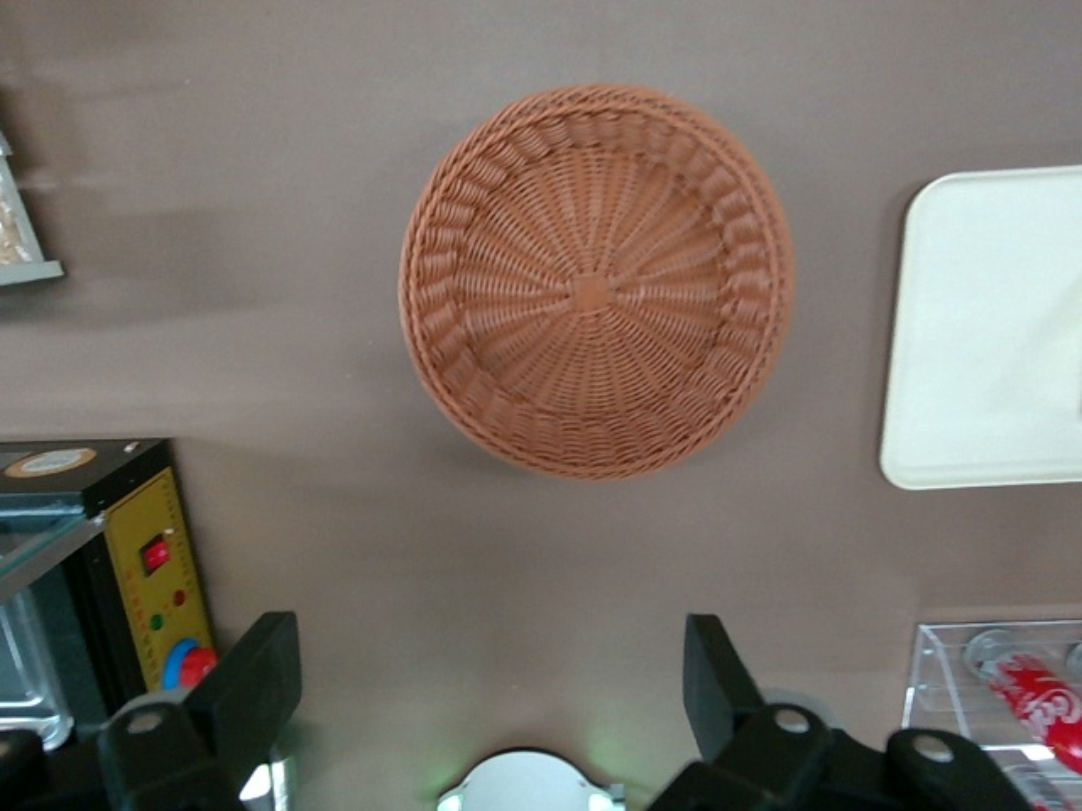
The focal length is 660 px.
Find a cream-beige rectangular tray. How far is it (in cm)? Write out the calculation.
Location: (986, 355)
Endpoints: (981, 173), (981, 485)
Apparent size = 485 - 173 = 312 px
Physical size ~ 26.9 cm
Distance from the camera = focal length * physical size / apparent size = 660 * 26.9 / 312 = 56.9 cm
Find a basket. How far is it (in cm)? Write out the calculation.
Location: (595, 294)
Endpoints: (568, 474), (624, 86)
Apparent size = sqrt((624 - 568)**2 + (474 - 86)**2) = 392 px
Physical size ~ 28.9 cm
Distance from the camera = focal length * physical size / apparent size = 660 * 28.9 / 392 = 48.7 cm
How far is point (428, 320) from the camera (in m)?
0.508
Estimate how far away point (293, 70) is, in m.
0.494
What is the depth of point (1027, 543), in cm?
60.8
